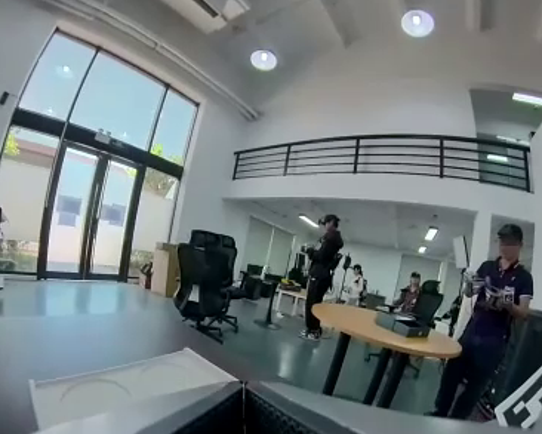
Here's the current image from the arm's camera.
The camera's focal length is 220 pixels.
Pixel (94,221) sits 3.47 m from the camera.
Seen from the camera, pixel (245,166) lies at a depth of 5.96 m.
The real-world distance between pixel (249,239) and pixel (94,221) is approximately 4.32 m.
The camera is separated from pixel (292,110) by 5.54 m.
